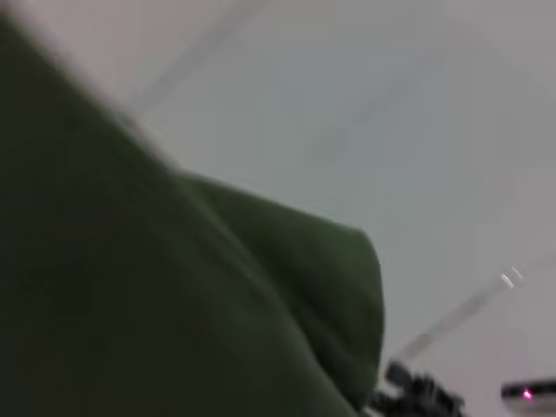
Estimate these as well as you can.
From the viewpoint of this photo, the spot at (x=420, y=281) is 82.5cm away.
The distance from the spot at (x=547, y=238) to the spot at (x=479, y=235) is 9.1cm.
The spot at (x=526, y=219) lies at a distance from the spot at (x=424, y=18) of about 39.4cm.
